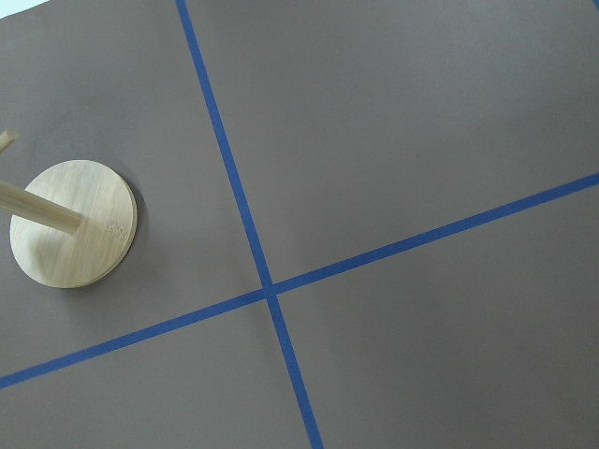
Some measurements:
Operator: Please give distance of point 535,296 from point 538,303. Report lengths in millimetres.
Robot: distance from point 535,296 to point 538,303 is roughly 6 millimetres
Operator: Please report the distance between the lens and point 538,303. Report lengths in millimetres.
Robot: Along the camera's viewing axis, point 538,303 is 375 millimetres out.
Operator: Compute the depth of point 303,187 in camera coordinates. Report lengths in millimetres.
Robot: Point 303,187 lies at roughly 418 millimetres from the camera.
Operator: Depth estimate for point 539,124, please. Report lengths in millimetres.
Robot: By my estimate, point 539,124 is 408 millimetres from the camera.
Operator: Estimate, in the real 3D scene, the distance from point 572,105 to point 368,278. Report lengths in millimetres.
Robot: distance from point 572,105 to point 368,278 is roughly 254 millimetres
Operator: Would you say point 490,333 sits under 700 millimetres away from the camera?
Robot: Yes
